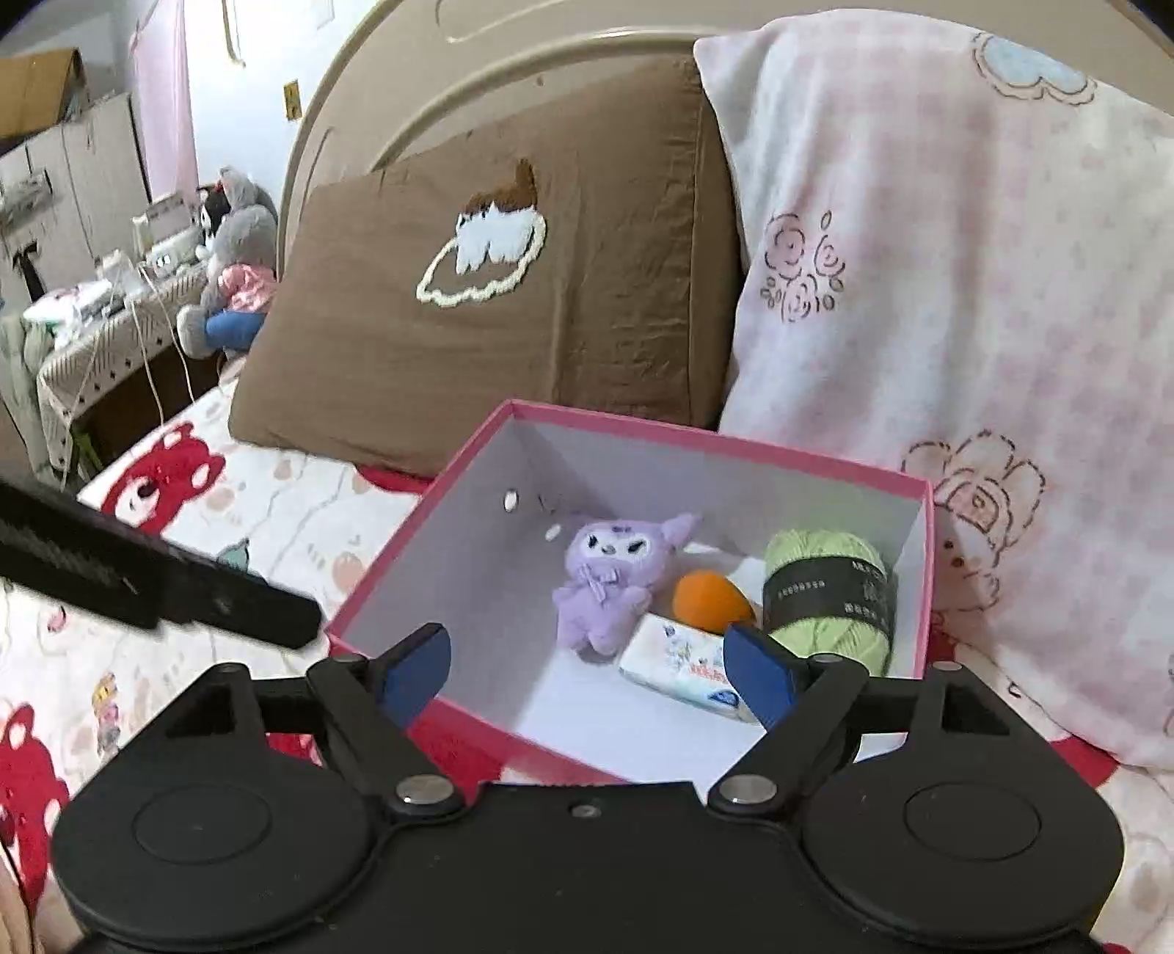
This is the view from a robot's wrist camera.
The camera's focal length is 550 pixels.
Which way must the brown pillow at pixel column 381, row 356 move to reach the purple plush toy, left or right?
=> right
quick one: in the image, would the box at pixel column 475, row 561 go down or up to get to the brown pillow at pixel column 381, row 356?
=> up
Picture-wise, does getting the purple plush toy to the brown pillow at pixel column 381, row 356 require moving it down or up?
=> up
